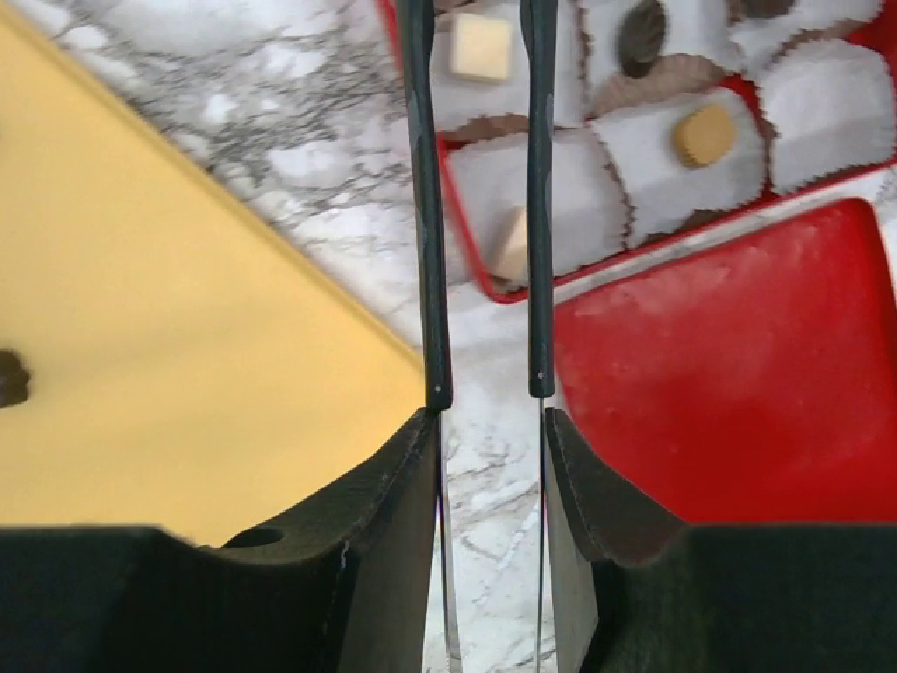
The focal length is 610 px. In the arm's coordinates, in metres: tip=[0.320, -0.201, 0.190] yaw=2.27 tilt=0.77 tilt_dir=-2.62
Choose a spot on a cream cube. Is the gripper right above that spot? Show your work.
Cream cube: pixel (480, 55)
Going straight down, the gripper lands at: (447, 342)
Offset right in the image ≈ 0.015 m
Offset up in the image ≈ 0.136 m
Image right, in the arm's axes = (cos(yaw), sin(yaw)) = (cos(2.27), sin(2.27)) = (-0.644, 0.765)
Image up, in the arm's axes = (-sin(yaw), cos(yaw)) = (-0.765, -0.644)
Move = offset right * image right + offset up * image up = 0.015 * (-0.644, 0.765) + 0.136 * (-0.765, -0.644) = (-0.114, -0.076) m
Target = tip + move = (0.320, -0.201) + (-0.114, -0.076) = (0.206, -0.277) m
Distance to move = sqrt((-0.114)^2 + (-0.076)^2) = 0.137 m
Lined up (within 0.02 m)? 0.137 >= 0.02, so no
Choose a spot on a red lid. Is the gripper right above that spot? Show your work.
Red lid: pixel (736, 382)
Going straight down, the gripper lands at: (447, 342)
Offset right in the image ≈ 0.165 m
Offset up in the image ≈ -0.026 m
Image right, in the arm's axes = (cos(yaw), sin(yaw)) = (cos(2.27), sin(2.27)) = (-0.644, 0.765)
Image up, in the arm's axes = (-sin(yaw), cos(yaw)) = (-0.765, -0.644)
Move = offset right * image right + offset up * image up = 0.165 * (-0.644, 0.765) + (-0.026) * (-0.765, -0.644) = (-0.086, 0.143) m
Target = tip + move = (0.320, -0.201) + (-0.086, 0.143) = (0.234, -0.058) m
Distance to move = sqrt((-0.086)^2 + 0.143^2) = 0.167 m
Lined up (within 0.02 m)? 0.167 >= 0.02, so no
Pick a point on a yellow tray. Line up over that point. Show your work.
Yellow tray: pixel (224, 382)
Going straight down, the gripper lands at: (447, 342)
Offset right in the image ≈ -0.112 m
Offset up in the image ≈ -0.018 m
Image right, in the arm's axes = (cos(yaw), sin(yaw)) = (cos(2.27), sin(2.27)) = (-0.644, 0.765)
Image up, in the arm's axes = (-sin(yaw), cos(yaw)) = (-0.765, -0.644)
Move = offset right * image right + offset up * image up = -0.112 * (-0.644, 0.765) + (-0.018) * (-0.765, -0.644) = (0.086, -0.074) m
Target = tip + move = (0.320, -0.201) + (0.086, -0.074) = (0.406, -0.275) m
Distance to move = sqrt(0.086^2 + (-0.074)^2) = 0.113 m
Lined up to begin with (within 0.02 m)? 0.113 >= 0.02, so no
